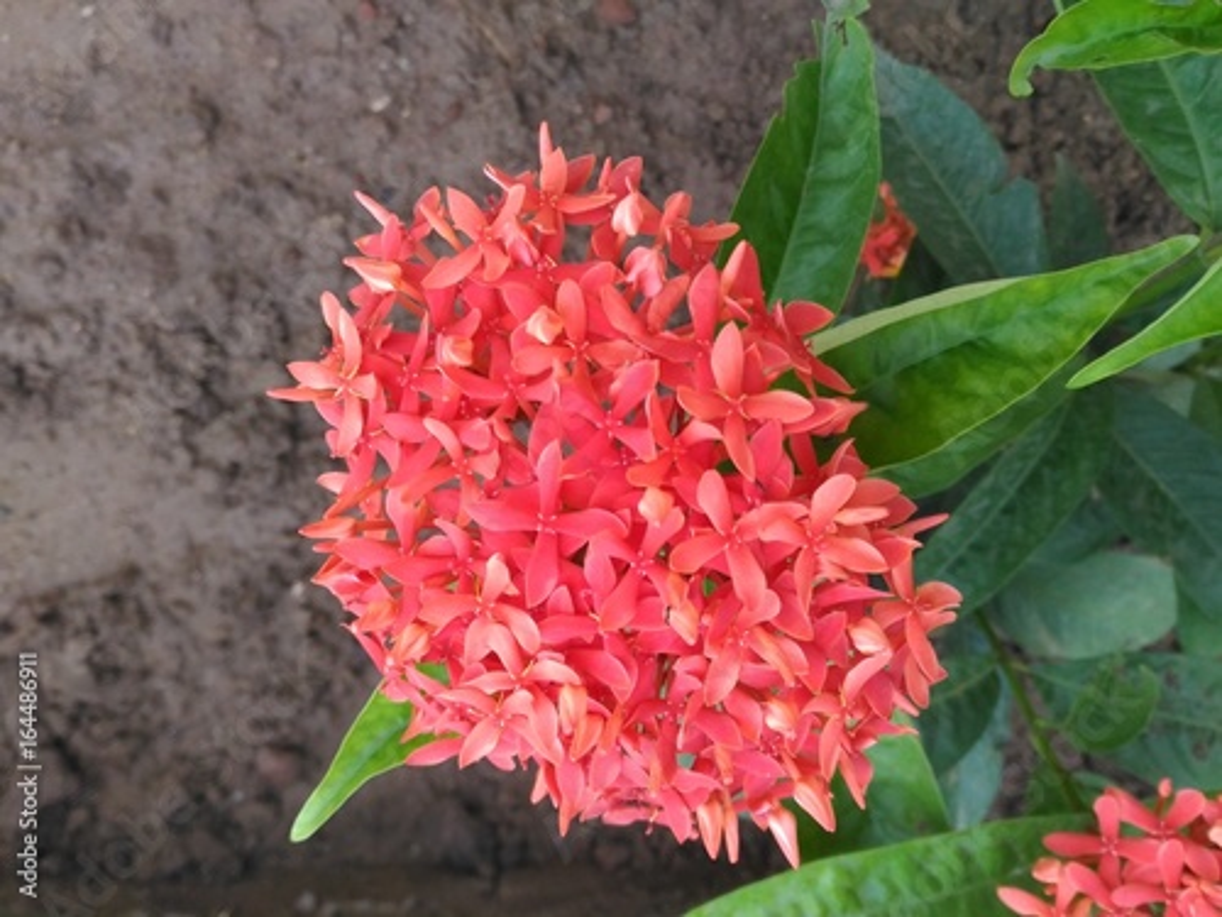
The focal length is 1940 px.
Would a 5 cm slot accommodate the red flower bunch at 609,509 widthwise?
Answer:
no
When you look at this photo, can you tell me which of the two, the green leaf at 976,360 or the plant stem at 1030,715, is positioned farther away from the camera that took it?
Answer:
My answer is the plant stem.
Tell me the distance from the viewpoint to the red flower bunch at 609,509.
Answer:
About 27.5 cm from the camera.
